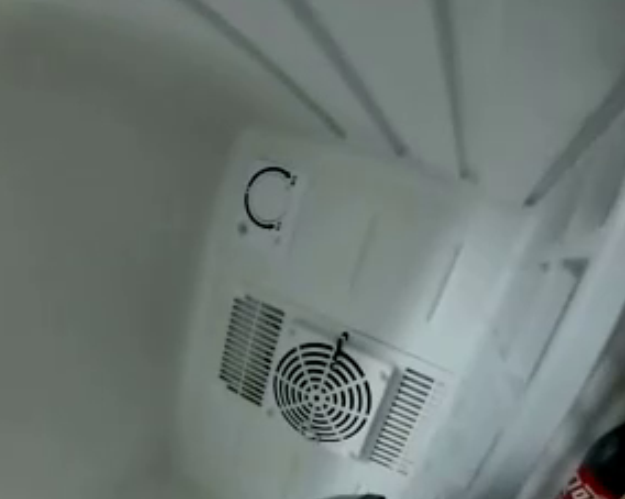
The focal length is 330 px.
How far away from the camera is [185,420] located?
1.021ft

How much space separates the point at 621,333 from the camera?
0.15 m

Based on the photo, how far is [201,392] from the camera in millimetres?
301

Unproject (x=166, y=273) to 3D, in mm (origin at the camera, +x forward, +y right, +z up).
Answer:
(271, -116, -16)

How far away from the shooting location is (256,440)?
0.900 feet

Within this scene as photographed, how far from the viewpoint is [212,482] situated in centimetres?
30.0

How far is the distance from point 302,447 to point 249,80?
0.26 meters

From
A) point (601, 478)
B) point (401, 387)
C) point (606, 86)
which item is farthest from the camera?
point (401, 387)

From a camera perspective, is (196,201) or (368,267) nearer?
(368,267)

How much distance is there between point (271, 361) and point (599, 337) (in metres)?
0.25

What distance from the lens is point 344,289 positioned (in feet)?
0.78

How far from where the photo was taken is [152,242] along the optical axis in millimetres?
251

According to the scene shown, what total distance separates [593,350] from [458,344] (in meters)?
0.17

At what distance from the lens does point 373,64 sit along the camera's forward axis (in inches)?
4.13

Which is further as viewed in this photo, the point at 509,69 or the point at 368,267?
the point at 368,267

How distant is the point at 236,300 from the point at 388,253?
0.434ft

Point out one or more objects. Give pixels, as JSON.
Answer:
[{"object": "white plastic shelf", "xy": [573, 256]}]

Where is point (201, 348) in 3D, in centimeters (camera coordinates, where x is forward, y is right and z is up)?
(29.9, -10.3, -8.4)
